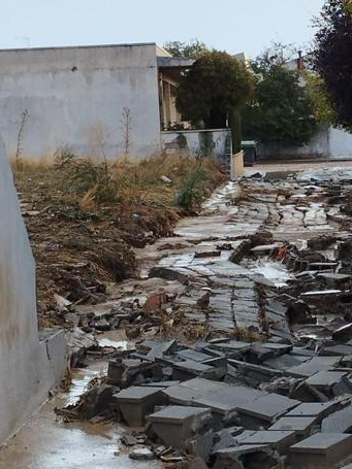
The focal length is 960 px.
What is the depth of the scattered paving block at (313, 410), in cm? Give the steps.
Opposite edges: (289, 411), (336, 409)
Real size ≈ 27.3 cm
Apparent size = √((336 - 289)² + (411 - 409)²) = 47 px
Distance from the camera = focal length × real size / apparent size = 960 × 27.3 / 47 = 557.6 cm
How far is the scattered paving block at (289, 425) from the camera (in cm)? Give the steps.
Opposite edges: (268, 429), (315, 418)
Real size ≈ 26.7 cm
Apparent size = √((315 - 268)² + (429 - 418)²) = 48 px
Distance from the camera = focal length × real size / apparent size = 960 × 26.7 / 48 = 534.0 cm
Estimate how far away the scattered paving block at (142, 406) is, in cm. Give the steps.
Opposite edges: (113, 400), (165, 400)
Real size ≈ 32.0 cm
Apparent size = 165 - 113 = 52 px
Distance from the camera = focal length × real size / apparent size = 960 × 32.0 / 52 = 590.8 cm
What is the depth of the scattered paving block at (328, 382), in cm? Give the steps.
Opposite edges: (305, 380), (341, 382)
Real size ≈ 23.3 cm
Apparent size = √((341 - 305)² + (382 - 380)²) = 36 px
Distance from the camera = focal length × real size / apparent size = 960 × 23.3 / 36 = 621.3 cm
